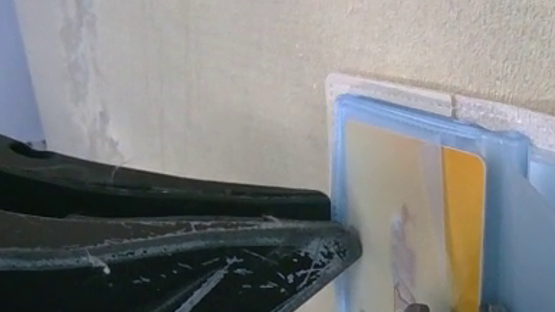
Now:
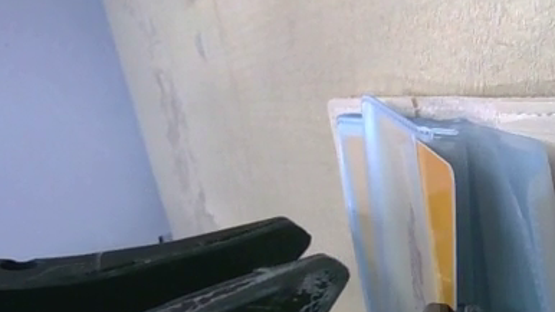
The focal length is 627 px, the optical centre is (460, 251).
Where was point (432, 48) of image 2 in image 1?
[522, 59]
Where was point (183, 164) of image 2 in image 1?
[80, 73]
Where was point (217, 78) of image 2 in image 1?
out of view
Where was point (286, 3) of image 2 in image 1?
out of view
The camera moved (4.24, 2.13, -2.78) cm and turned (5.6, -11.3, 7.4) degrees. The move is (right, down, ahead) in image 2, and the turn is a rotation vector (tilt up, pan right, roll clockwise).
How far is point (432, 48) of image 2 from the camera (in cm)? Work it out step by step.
Match in image 1: (522, 59)
Lens distortion: small
Without the rotation = (522, 59) rotated by (-5.6, 11.3, -7.4) degrees = (625, 104)
Parallax in x = 625 - 432 = 193 px
Pixels from centre = 625 - 460 = 165 px
Depth = (focal length · move right - pixels from centre · move ahead) / parallax = (627 · 4.24 - 165 · (-2.78)) / 193 = (2658.48 - (-458.7)) / 193 = 3117.18 / 193 = 16.2 cm
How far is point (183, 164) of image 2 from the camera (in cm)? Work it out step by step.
Match in image 1: (80, 73)
Lens distortion: small
Without the rotation = (80, 73) rotated by (-5.6, 11.3, -7.4) degrees = (224, 188)
Parallax in x = 224 - 183 = 41 px
Pixels from centre = 224 - 460 = -236 px
Depth = (focal length · move right - pixels from centre · move ahead) / parallax = (627 · 4.24 - (-236) · (-2.78)) / 41 = (2658.48 - 656.08) / 41 = 2002.4 / 41 = 48.8 cm
